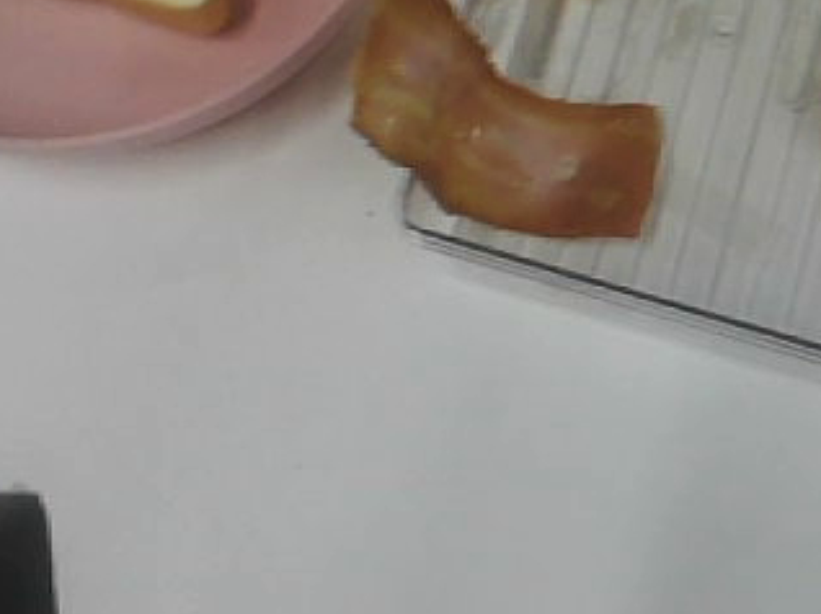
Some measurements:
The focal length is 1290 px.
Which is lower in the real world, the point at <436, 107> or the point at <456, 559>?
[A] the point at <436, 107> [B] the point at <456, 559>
B
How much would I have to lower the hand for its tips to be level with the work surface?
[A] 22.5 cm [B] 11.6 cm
A
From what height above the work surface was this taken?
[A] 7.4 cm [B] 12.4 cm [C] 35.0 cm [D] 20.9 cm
C
